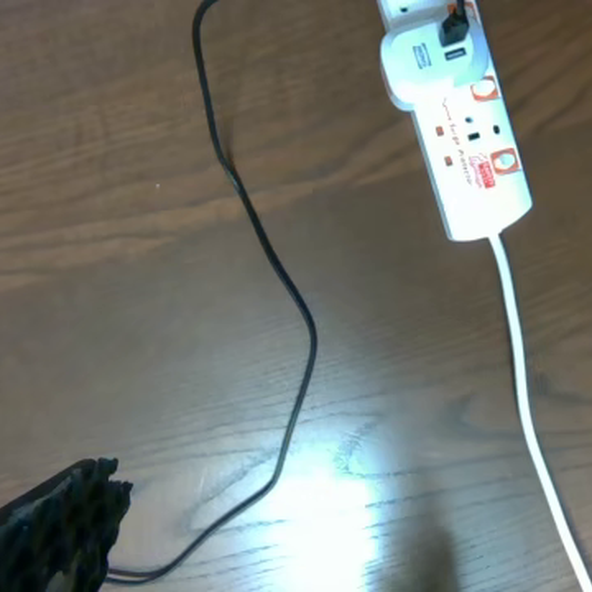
What's the along-axis gap between the gripper tips and the adapter at (433,33)? Roughly is fine.
Answer:
31 cm
How far must I translate sideways so my jaws align with the socket at (461,140)? Roughly is fine.
Answer:
right: 7 cm
Determine if the charger at (277,262) is positioned left of the end effector. (yes/no)
Answer:
yes
